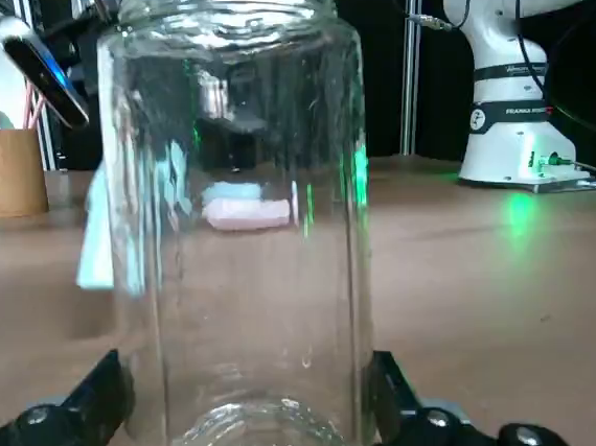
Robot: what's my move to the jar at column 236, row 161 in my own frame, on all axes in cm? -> Left by 0.2 centimeters, up by 7.3 centimeters, back by 3.5 centimeters
